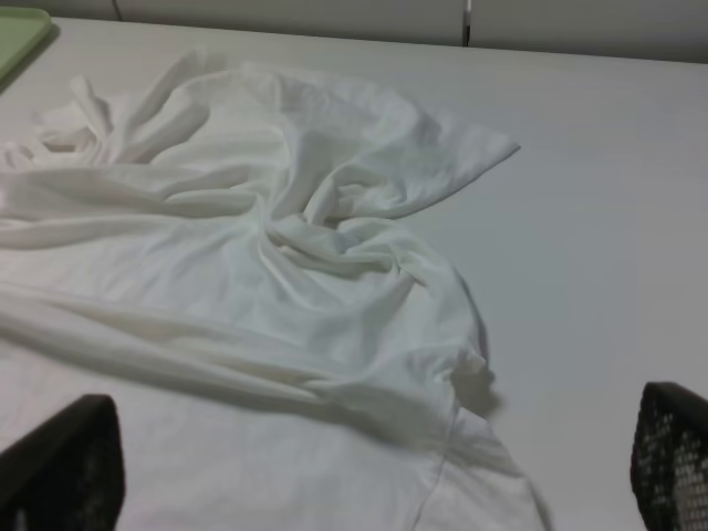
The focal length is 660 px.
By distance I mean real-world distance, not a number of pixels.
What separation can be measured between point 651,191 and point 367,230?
213 mm

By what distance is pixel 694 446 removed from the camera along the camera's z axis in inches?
3.97

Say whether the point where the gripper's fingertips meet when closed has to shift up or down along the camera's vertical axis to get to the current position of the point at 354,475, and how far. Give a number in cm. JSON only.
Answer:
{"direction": "down", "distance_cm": 8.0}

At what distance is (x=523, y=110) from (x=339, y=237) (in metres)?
0.22

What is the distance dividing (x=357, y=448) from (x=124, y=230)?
25.6cm

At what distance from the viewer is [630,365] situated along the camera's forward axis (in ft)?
1.29

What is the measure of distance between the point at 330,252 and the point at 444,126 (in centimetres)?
18.3

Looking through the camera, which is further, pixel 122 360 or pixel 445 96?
pixel 445 96

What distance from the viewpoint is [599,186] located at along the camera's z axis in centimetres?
51.0

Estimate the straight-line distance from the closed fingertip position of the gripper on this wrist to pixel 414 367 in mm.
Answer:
264

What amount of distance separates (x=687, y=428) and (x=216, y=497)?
32.0 cm

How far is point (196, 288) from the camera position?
18.27 inches

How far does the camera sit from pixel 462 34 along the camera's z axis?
675 mm

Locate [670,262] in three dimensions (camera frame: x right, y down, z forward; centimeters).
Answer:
(21.4, -0.5, 44.9)

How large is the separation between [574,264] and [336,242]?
16.5 centimetres

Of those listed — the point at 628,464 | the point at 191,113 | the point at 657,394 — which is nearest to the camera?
the point at 657,394

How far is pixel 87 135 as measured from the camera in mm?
577

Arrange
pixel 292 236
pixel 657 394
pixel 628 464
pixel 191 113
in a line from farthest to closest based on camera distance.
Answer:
pixel 191 113, pixel 292 236, pixel 628 464, pixel 657 394

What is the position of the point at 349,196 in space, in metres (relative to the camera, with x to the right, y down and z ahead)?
(-0.002, -0.058, 0.522)

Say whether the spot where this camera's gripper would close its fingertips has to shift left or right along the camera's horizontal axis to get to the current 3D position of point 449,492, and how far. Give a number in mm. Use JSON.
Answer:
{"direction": "right", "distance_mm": 46}

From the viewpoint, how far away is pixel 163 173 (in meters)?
0.52

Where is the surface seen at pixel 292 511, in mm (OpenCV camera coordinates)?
(-32, 132, 365)

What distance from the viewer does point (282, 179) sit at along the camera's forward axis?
53.2 cm

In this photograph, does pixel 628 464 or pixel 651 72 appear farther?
pixel 651 72

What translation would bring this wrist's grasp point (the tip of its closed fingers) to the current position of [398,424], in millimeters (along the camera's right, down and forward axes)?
(22, 56, 254)

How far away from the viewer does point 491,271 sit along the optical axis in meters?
0.46
